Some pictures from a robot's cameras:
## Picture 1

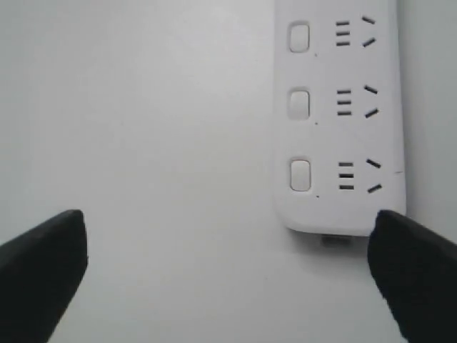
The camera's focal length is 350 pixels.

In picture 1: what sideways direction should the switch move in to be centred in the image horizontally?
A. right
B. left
B
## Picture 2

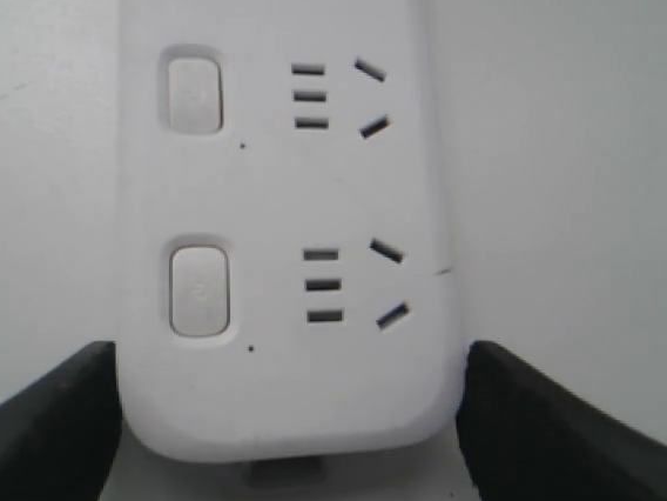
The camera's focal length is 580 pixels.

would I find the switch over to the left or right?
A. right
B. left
B
